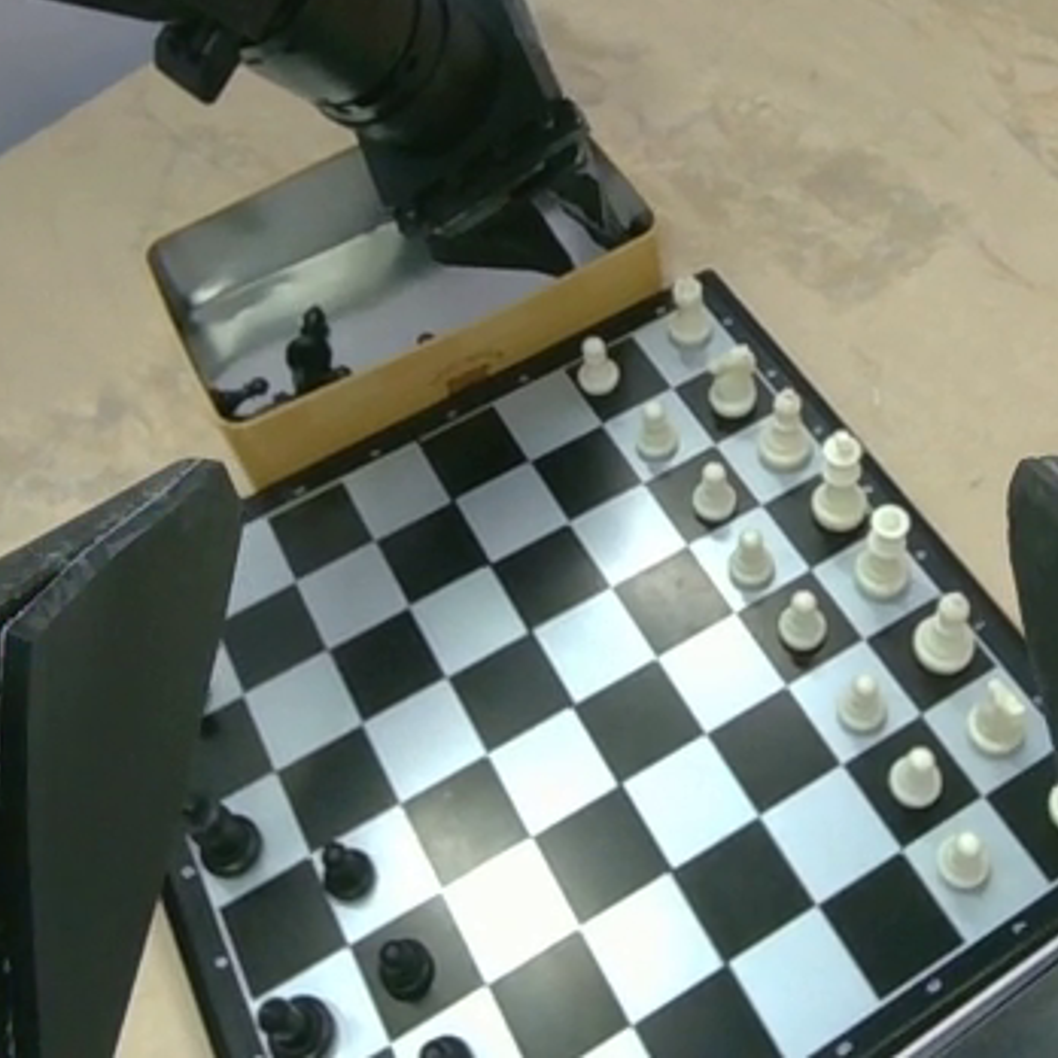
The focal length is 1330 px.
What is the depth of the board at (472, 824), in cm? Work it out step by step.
Physical size: about 28.1 cm
Endpoints: (190, 964), (972, 577)
Size in the image = sqrt((972 - 190)^2 + (964 - 577)^2) = 873 px
Distance from the camera = focal length * physical size / size in the image = 1330 * 28.1 / 873 = 42.8 cm
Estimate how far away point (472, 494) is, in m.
0.494
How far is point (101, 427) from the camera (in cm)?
54.6
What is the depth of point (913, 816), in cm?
41.0
